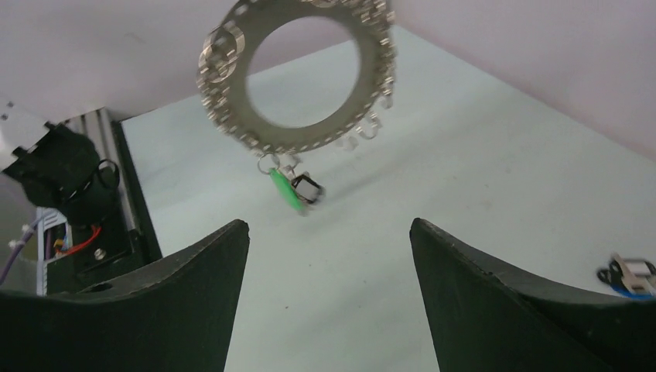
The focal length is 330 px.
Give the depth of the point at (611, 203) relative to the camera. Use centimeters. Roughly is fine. Roughly 47 centimeters.
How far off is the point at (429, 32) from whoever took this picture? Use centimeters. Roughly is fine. Roughly 80 centimeters.
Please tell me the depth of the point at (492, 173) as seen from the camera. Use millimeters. Roughly 519 millimeters.
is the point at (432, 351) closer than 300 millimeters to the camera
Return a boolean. False
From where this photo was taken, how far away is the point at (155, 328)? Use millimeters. Roughly 70 millimeters.
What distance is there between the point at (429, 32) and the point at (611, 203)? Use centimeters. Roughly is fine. Roughly 54 centimeters.
